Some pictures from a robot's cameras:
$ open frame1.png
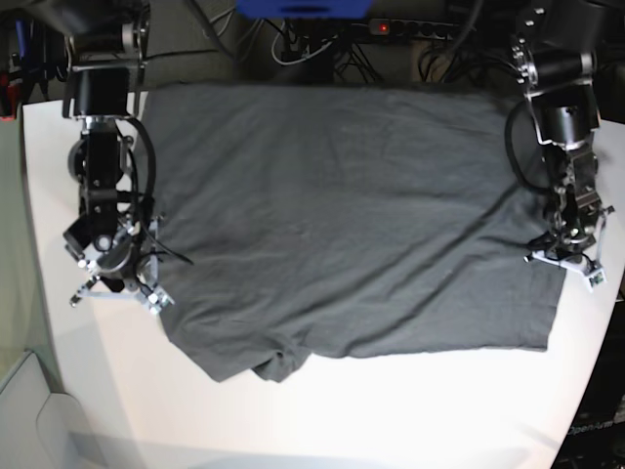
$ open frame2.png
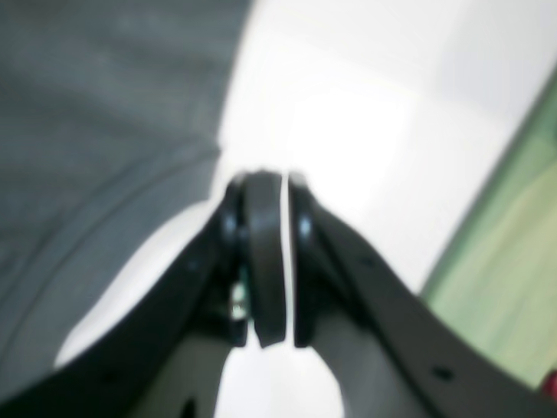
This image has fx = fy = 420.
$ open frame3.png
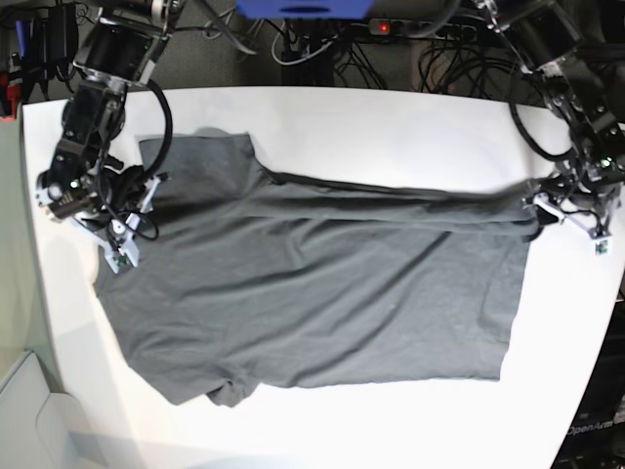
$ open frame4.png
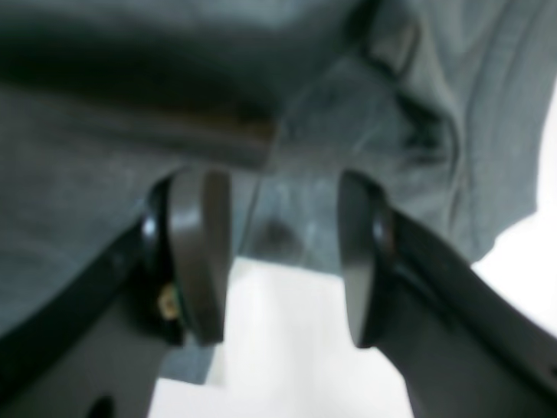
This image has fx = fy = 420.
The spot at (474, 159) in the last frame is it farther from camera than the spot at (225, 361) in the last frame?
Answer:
No.
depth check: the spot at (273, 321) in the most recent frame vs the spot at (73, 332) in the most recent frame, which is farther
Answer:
The spot at (273, 321) in the most recent frame.
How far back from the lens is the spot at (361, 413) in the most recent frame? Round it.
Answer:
7 inches.
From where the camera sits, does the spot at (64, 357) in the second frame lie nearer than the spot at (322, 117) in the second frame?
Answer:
Yes.
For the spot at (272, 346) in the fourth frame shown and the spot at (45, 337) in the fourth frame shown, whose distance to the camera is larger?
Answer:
The spot at (272, 346) in the fourth frame shown.
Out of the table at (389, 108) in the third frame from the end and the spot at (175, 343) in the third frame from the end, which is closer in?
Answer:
The spot at (175, 343) in the third frame from the end.
